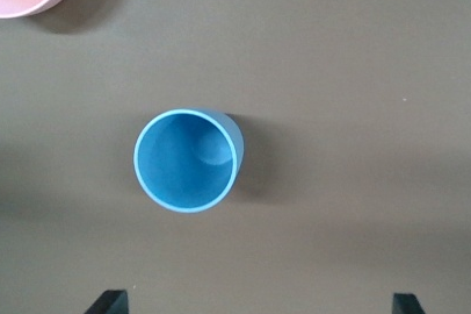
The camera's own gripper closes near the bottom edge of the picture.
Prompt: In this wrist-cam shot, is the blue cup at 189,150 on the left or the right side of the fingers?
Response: left

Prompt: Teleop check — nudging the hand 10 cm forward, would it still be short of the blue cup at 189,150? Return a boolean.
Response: True

